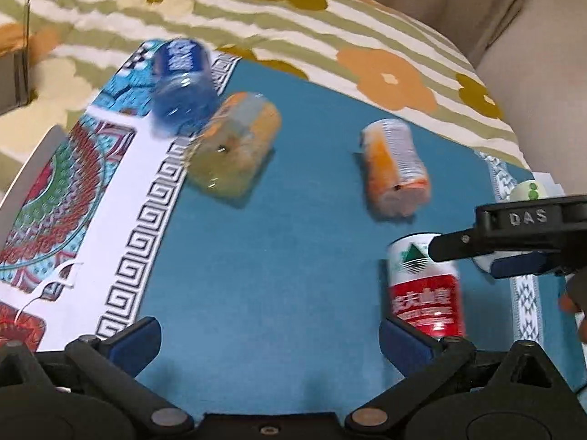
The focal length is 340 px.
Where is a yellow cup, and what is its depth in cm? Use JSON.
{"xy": [233, 145], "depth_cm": 24.6}
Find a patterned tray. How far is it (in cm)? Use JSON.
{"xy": [48, 223], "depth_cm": 23.5}
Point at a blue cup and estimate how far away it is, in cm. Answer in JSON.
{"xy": [183, 81], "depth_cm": 26.6}
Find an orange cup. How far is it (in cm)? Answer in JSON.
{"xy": [397, 166], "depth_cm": 28.5}
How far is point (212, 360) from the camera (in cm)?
23.0
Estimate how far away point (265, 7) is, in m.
0.784
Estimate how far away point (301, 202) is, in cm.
30.8
